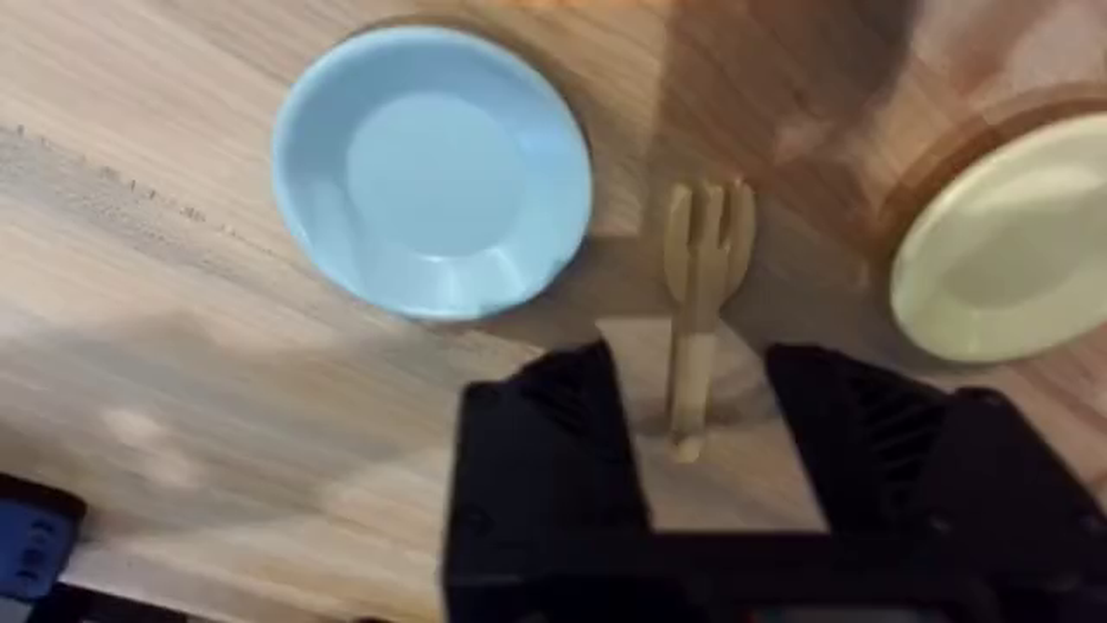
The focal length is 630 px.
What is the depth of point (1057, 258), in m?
0.185
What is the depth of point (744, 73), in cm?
15.4
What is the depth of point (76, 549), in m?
0.268
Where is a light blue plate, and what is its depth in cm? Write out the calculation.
Position in the image: (433, 170)
Opposite edges: (274, 173), (590, 173)
Size in the image = 590 - 274 = 316 px
Actual size ≈ 7.7 cm
Distance = focal length × actual size / size in the image = 630 × 7.7 / 316 = 15.4 cm
